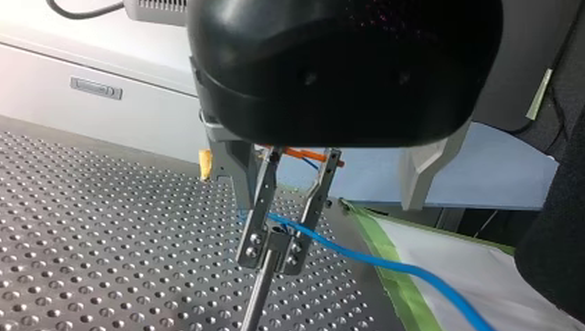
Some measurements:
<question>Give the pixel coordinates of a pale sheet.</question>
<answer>column 485, row 296</answer>
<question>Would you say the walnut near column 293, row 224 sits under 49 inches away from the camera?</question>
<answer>not in frame</answer>
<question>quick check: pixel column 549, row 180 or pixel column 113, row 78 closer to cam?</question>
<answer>pixel column 549, row 180</answer>
